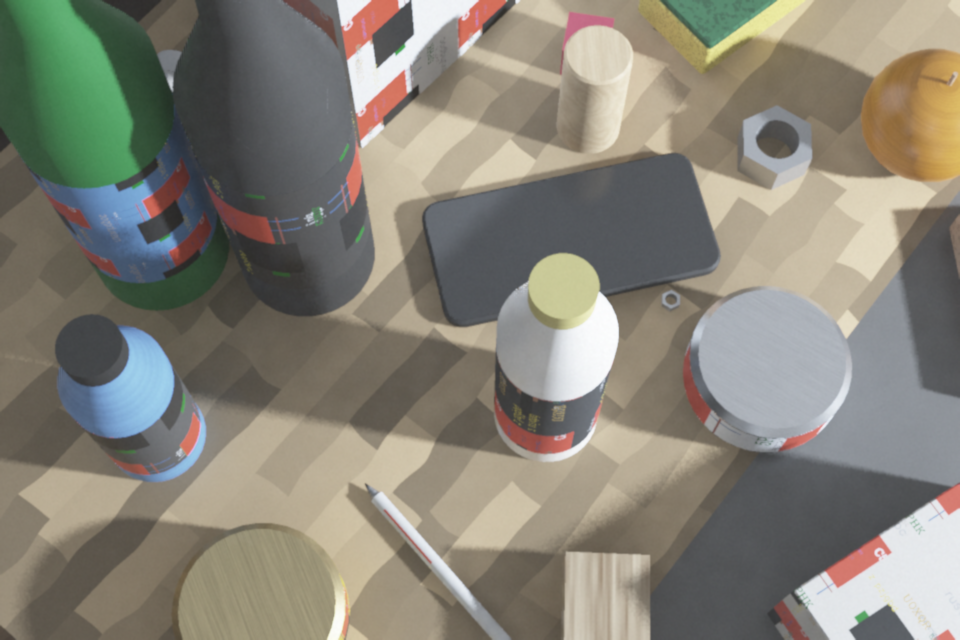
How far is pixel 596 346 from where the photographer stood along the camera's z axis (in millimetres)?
609

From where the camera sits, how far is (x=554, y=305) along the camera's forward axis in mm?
576

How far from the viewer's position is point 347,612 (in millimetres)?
688

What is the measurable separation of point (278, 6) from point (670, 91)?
323mm

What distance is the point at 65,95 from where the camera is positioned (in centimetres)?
57.2

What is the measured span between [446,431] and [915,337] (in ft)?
0.869

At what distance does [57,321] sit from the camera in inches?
30.02

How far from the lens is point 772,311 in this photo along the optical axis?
28.61 inches

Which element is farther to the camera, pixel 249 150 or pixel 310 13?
pixel 310 13

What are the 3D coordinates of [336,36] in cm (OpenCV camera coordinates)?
(-7.3, -14.4, 69.9)

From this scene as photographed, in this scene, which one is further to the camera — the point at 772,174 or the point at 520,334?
the point at 772,174

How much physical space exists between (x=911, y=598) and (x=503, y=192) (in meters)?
0.310

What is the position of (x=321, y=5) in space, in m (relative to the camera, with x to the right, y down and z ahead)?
(-0.079, -0.156, 0.683)

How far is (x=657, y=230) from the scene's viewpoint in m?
0.774

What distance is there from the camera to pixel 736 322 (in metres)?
0.725

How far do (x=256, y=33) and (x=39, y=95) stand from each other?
0.328 feet

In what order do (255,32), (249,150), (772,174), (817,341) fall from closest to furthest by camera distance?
1. (255,32)
2. (249,150)
3. (817,341)
4. (772,174)
